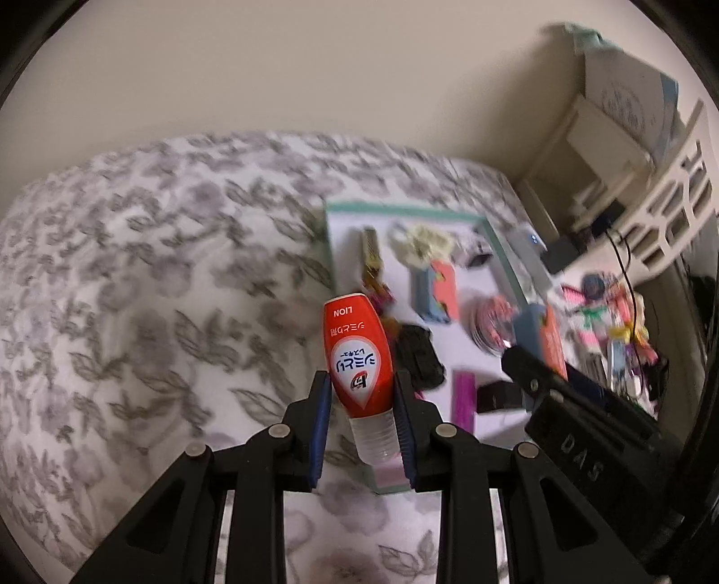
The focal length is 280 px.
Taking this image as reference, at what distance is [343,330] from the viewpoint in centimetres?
11.2

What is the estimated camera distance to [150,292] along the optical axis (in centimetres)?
23.0

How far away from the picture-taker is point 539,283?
1.161 ft

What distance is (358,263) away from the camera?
29.4 cm

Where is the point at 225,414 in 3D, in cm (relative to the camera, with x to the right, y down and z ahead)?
(-11.2, 8.9, 20.2)

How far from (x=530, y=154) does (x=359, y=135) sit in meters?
0.396

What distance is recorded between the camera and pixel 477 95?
0.361 m

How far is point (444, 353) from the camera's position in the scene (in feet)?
0.880

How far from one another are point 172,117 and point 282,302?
0.436 metres

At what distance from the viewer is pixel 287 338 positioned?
0.245m

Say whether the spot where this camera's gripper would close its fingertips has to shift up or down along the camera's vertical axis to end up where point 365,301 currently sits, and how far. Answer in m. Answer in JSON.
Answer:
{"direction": "up", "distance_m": 0.038}

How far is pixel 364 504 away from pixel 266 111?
1.824 ft

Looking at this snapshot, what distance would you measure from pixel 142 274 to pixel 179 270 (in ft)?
0.164

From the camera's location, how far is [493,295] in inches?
12.59

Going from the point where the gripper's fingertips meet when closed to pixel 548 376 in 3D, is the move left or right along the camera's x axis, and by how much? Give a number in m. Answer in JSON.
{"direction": "right", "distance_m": 0.091}

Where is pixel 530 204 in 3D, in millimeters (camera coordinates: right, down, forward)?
(390, -236, 504)

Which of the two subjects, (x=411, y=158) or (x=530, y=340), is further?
(x=411, y=158)

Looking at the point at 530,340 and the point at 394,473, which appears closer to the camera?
the point at 530,340

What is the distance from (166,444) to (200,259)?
0.190 m

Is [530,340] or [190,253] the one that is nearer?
[530,340]

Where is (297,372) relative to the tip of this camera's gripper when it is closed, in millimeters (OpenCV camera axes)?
(-53, 21, 102)

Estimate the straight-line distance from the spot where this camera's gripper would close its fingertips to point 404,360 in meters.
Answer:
0.103

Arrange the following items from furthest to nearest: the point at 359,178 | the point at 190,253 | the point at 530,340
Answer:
the point at 359,178, the point at 190,253, the point at 530,340

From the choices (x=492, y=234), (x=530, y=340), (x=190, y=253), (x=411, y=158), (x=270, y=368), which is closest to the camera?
(x=530, y=340)

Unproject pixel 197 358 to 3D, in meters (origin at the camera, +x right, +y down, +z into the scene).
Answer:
(-0.145, 0.045, 0.217)

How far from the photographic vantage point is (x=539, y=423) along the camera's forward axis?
0.080 metres

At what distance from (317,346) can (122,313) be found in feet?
0.707
